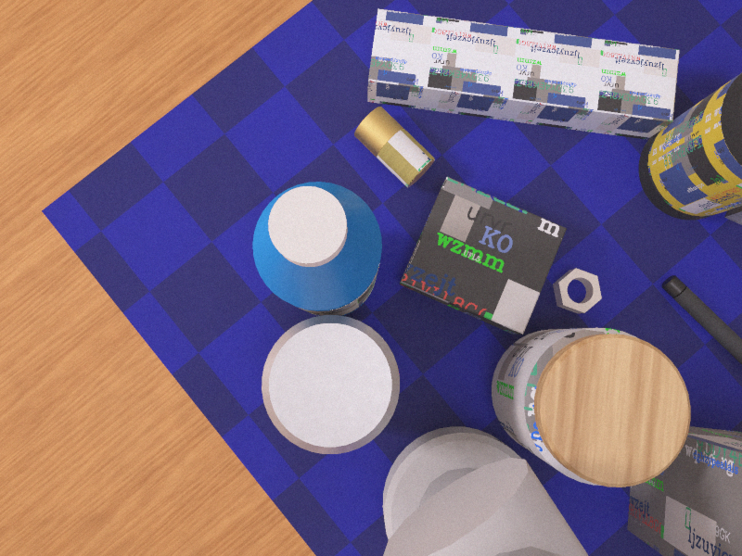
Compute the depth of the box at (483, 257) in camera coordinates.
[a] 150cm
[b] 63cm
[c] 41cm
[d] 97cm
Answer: c
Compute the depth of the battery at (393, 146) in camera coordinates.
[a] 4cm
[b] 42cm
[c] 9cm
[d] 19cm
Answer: b
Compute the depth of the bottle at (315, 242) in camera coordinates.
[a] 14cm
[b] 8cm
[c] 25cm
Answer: c
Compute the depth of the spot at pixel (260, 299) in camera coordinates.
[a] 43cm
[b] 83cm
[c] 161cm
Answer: a
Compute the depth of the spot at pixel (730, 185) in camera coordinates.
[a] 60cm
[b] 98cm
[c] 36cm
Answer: c
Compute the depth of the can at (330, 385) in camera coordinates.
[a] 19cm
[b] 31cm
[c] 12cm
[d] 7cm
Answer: b
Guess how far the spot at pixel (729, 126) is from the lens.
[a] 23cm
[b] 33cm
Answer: b
